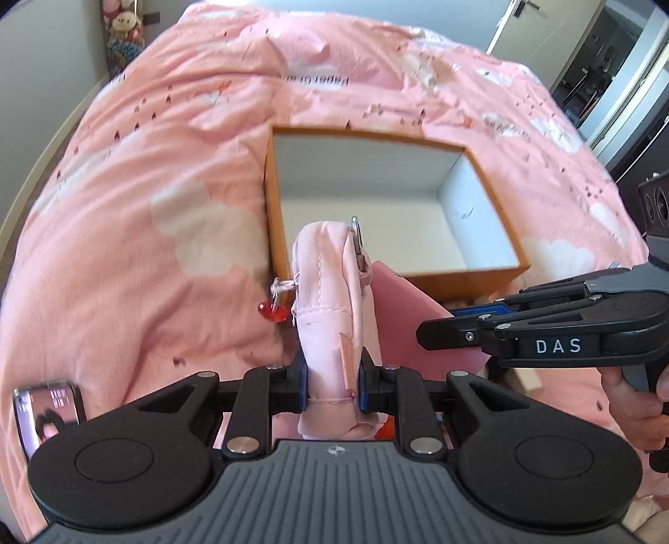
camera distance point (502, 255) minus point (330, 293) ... 9.0 inches
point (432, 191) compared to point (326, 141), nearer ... Point (326, 141)
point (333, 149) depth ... 15.0 inches
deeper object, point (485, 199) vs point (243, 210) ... Point (485, 199)
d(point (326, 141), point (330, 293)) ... 11.7 inches
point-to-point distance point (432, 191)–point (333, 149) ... 7.0 inches
